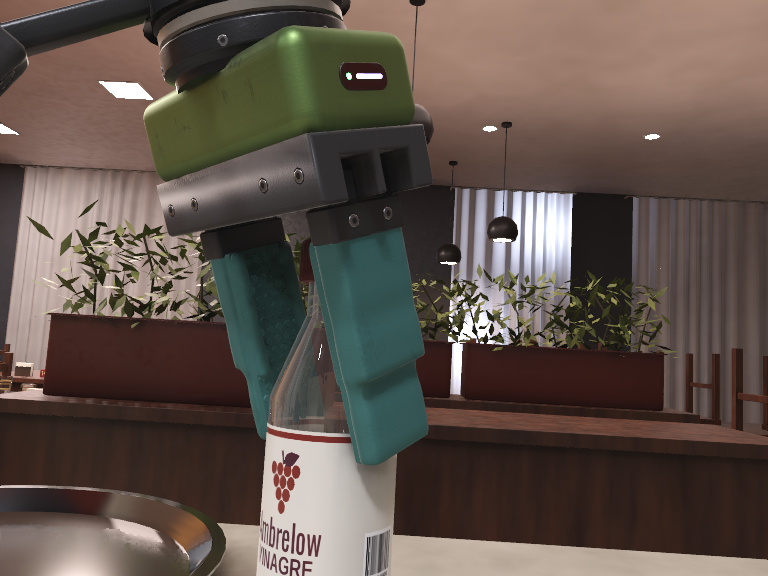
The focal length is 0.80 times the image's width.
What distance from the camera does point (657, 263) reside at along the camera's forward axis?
622.1 cm

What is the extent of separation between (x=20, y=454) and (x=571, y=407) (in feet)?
5.069

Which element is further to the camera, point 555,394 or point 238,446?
point 555,394

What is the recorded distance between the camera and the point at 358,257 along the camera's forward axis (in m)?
0.189

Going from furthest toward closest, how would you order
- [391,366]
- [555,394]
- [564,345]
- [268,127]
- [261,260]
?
[564,345]
[555,394]
[261,260]
[391,366]
[268,127]

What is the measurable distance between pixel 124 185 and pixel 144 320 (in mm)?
5549

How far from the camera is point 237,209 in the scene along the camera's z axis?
0.652 feet

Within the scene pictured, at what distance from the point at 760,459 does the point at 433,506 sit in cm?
69.3

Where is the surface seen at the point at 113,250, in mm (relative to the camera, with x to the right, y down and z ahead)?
(-2772, -384, 6314)

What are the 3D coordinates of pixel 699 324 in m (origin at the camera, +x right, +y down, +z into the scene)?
(3.150, 0.364, 6.153)

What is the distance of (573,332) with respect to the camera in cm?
226.6

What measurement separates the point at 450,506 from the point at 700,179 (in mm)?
5428

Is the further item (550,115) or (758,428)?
(550,115)

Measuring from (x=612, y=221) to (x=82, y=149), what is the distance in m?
5.293

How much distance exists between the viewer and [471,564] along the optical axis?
49.9 cm

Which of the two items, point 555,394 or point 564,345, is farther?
point 564,345

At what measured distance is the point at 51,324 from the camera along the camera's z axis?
143.1cm

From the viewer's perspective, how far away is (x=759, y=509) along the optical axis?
1283 millimetres

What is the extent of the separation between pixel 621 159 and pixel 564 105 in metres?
1.326

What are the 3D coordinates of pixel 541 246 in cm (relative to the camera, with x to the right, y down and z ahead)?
(159.0, -41.9, 622.2)

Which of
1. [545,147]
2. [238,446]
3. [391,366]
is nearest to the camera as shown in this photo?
[391,366]

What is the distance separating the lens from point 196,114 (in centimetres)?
20.1

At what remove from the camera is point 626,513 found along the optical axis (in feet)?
4.227
